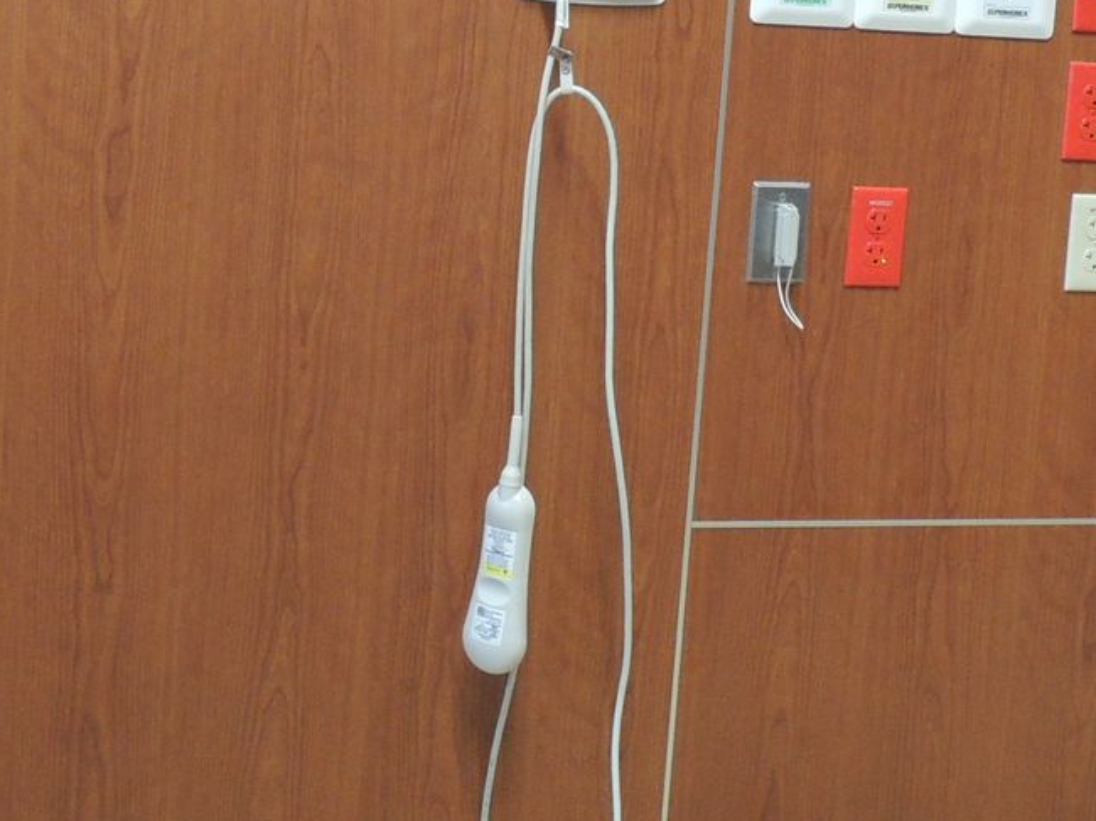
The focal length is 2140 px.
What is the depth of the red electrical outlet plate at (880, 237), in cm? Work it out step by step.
Opposite edges: (880, 185), (871, 287)
True span ≈ 12.5 cm
Apparent span = √((880 − 871)² + (287 − 185)²) = 102 px
Distance from the camera = focal length × true span / apparent span = 2140 × 12.5 / 102 = 262.3 cm
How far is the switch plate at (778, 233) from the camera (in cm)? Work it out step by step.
Opposite edges: (781, 180), (774, 284)
True span ≈ 12.5 cm
Apparent span = √((781 − 774)² + (284 − 180)²) = 104 px
Distance from the camera = focal length × true span / apparent span = 2140 × 12.5 / 104 = 257.2 cm
